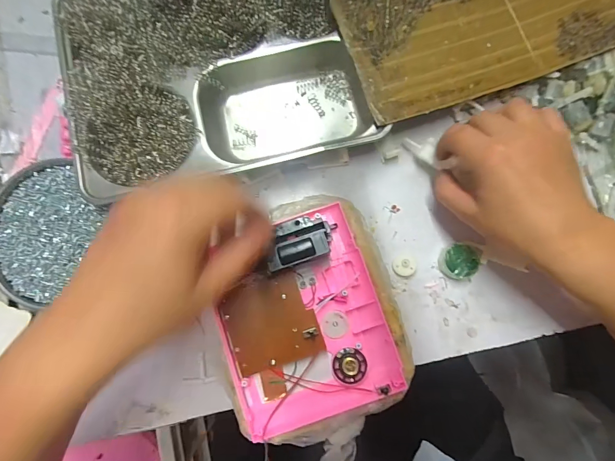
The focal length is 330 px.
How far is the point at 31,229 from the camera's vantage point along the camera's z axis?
0.322 meters

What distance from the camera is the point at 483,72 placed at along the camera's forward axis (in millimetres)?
311

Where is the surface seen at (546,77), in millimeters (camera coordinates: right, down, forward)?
(235, -150, 328)

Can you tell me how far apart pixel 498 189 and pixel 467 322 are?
14.3 centimetres

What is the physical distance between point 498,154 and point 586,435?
2.094ft

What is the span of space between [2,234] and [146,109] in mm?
184

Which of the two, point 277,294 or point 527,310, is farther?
point 527,310

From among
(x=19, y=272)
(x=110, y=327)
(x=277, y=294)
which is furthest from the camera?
(x=19, y=272)

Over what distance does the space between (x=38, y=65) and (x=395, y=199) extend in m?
0.399

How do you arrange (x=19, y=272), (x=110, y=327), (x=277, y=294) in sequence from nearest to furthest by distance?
1. (x=110, y=327)
2. (x=277, y=294)
3. (x=19, y=272)

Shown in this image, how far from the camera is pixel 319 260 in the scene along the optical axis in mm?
297

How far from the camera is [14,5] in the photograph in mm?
361

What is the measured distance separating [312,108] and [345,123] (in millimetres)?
37

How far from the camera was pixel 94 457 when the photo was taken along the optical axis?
56.6 cm

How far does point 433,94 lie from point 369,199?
11.0 cm

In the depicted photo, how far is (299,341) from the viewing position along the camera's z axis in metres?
0.277

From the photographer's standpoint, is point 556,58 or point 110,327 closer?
point 110,327

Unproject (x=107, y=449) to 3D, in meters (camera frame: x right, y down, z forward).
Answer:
(-0.344, 0.376, 0.574)

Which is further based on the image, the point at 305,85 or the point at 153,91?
the point at 305,85

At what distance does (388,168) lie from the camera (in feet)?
1.101

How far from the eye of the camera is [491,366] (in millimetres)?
787

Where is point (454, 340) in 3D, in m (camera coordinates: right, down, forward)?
(0.139, 0.104, 0.315)

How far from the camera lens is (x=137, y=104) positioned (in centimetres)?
29.6
